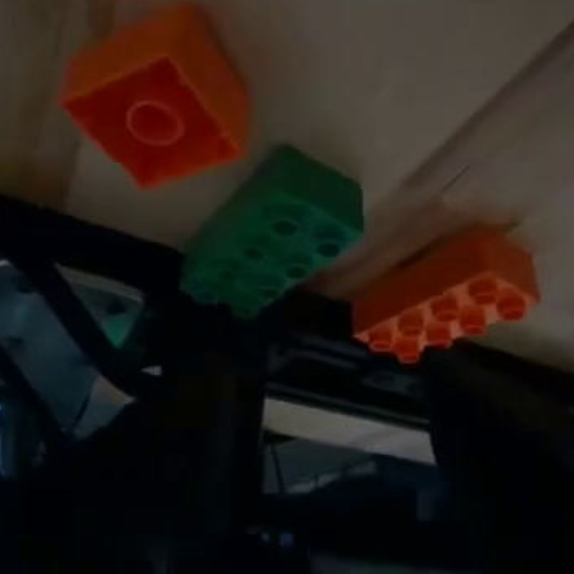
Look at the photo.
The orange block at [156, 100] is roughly 37 mm across.
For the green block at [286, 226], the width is 35 mm.
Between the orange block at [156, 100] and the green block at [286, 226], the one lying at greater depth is the green block.
